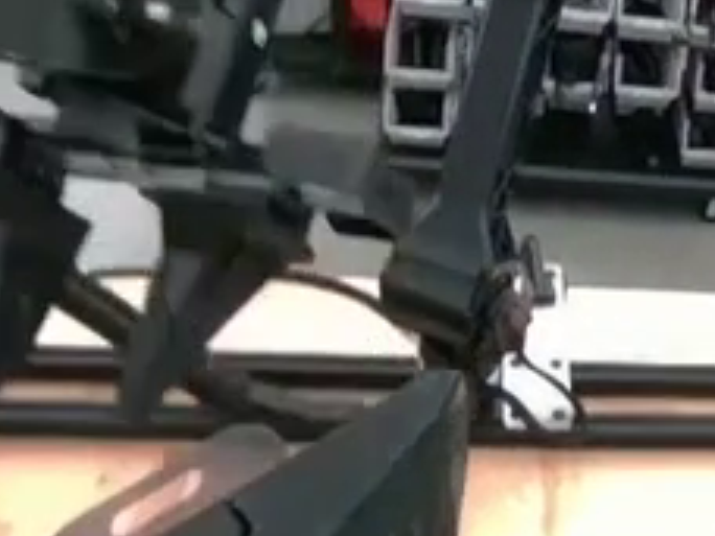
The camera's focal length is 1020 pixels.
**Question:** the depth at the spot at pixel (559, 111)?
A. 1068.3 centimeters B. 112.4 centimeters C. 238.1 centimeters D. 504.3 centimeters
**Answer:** C. 238.1 centimeters

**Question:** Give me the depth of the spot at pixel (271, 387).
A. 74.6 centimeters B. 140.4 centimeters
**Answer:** A. 74.6 centimeters

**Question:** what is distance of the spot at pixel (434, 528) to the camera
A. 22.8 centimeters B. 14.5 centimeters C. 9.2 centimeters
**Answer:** C. 9.2 centimeters

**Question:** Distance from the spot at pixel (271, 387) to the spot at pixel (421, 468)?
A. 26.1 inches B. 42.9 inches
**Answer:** A. 26.1 inches

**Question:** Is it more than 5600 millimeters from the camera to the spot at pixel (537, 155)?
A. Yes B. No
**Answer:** B. No

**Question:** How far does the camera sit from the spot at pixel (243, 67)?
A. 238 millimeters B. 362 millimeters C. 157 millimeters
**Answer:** B. 362 millimeters

